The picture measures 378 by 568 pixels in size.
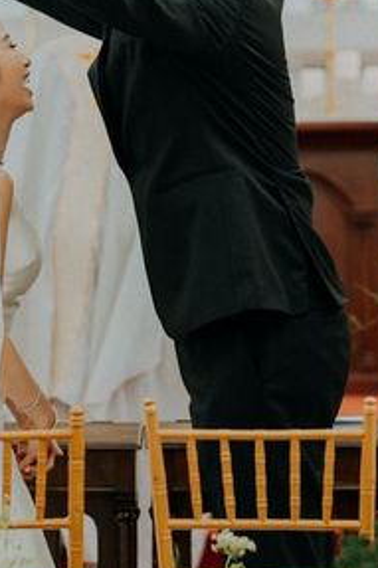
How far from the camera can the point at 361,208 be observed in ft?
35.0

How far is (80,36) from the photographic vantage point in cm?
719

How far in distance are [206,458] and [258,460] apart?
831 mm

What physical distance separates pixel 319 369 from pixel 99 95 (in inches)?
28.3

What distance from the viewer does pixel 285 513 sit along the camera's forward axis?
460 cm

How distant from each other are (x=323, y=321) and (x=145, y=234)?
40 cm

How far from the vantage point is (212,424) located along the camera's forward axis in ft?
15.3

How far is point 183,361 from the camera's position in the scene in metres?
4.81

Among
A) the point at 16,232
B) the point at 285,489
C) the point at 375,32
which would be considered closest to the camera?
the point at 285,489

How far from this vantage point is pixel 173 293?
476 centimetres

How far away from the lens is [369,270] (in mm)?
10643

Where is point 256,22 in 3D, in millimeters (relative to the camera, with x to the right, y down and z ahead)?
(134, -521, 4701)

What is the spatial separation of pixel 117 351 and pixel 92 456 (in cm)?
191

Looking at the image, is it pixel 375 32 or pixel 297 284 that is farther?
pixel 375 32

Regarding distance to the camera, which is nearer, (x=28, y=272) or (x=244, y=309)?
(x=244, y=309)

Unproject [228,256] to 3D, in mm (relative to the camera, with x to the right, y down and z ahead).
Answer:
(78, -55, 4669)

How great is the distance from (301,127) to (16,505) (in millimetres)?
5824

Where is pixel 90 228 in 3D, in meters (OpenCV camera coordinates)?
(-0.30, -0.17, 7.14)

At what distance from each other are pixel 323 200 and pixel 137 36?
20.4 ft

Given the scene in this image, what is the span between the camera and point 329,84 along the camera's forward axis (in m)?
11.6

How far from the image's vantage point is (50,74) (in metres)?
7.06

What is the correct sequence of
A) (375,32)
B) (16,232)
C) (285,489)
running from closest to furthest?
(285,489) < (16,232) < (375,32)
